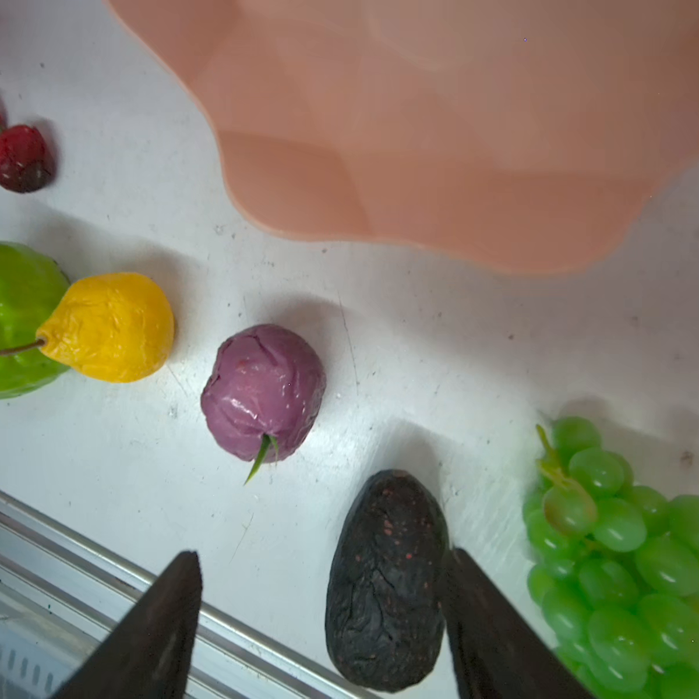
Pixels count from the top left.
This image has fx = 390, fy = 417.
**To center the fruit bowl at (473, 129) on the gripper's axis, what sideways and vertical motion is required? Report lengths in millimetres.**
To line the gripper up with the fruit bowl at (473, 129) in its own frame, it should move 65mm to the right and 90mm up.

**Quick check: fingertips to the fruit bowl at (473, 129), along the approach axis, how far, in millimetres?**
120mm from the fingertips.

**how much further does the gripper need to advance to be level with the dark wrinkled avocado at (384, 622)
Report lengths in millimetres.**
34mm along the approach axis.

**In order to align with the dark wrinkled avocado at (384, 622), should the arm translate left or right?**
Right, judging by the image.

